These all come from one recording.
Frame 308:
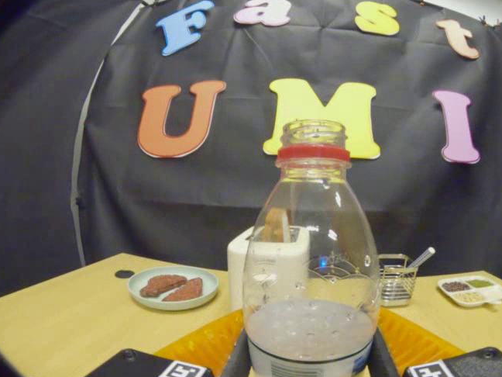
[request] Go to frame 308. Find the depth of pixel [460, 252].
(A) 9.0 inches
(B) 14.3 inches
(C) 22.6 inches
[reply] C
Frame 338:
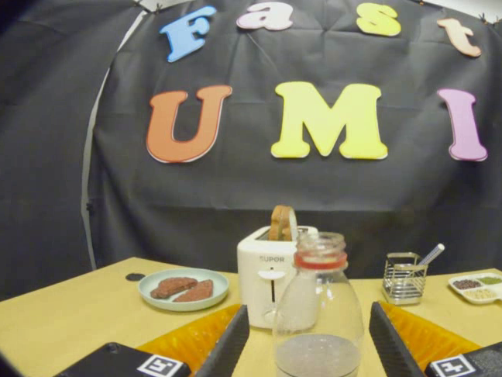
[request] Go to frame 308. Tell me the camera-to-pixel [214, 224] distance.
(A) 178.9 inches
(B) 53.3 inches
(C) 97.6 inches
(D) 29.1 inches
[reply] D
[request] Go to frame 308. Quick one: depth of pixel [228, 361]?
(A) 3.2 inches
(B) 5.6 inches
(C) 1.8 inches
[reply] A
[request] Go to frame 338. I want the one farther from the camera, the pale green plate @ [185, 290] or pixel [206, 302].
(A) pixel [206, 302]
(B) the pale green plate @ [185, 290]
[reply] B
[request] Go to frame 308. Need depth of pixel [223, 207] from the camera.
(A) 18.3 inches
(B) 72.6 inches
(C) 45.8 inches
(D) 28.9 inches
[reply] D
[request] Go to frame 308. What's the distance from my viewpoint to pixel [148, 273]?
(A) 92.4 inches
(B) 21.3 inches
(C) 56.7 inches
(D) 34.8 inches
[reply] B
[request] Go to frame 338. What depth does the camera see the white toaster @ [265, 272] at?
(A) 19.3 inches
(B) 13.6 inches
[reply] B
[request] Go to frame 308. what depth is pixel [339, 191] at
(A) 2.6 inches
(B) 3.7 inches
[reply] B
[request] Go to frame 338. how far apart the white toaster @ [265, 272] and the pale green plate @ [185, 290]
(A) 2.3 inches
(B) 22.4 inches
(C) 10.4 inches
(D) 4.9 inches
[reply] C
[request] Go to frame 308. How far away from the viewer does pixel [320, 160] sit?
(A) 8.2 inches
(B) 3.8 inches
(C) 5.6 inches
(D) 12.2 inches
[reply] B
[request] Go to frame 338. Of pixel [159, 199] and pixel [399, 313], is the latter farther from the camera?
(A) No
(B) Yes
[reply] A
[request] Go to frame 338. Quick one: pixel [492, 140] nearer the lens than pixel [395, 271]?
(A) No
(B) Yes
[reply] A
